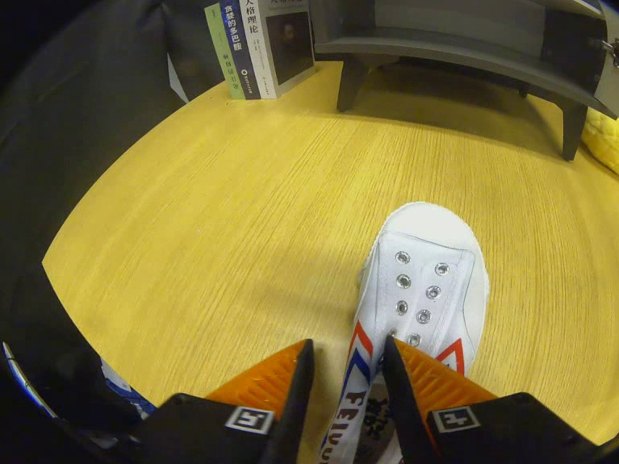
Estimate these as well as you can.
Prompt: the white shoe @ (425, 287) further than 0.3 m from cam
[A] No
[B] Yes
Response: A

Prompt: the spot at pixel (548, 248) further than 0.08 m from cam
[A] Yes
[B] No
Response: A

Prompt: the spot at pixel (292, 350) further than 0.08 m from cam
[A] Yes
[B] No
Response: A

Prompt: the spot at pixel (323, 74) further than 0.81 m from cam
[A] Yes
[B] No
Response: B

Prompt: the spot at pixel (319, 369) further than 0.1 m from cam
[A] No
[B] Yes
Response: B

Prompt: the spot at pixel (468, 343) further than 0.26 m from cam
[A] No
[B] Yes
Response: A

